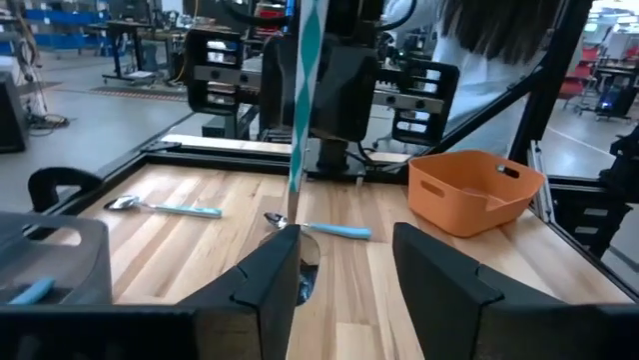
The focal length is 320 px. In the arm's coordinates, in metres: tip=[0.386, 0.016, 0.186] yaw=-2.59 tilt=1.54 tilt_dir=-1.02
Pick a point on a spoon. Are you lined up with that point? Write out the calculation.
Spoon: pixel (303, 110)
Where the gripper would land, going straight down: below the picture
Offset right in the picture: about -0.021 m
Offset up in the picture: about 0.055 m
Picture right, in the arm's axes = (cos(yaw), sin(yaw)) = (cos(-2.59), sin(-2.59)) = (-0.852, -0.524)
Picture up, in the arm's axes = (-sin(yaw), cos(yaw)) = (0.524, -0.852)
Move = offset right * picture right + offset up * picture up = -0.021 * (-0.852, -0.524) + 0.055 * (0.524, -0.852) = (0.047, -0.036) m
New position = tip + move = (0.386, 0.016) + (0.047, -0.036) = (0.433, -0.020) m
Distance to move = sqrt(0.047^2 + (-0.036)^2) = 0.059 m
Lined up (within 0.02 m)? 0.059 >= 0.02, so no
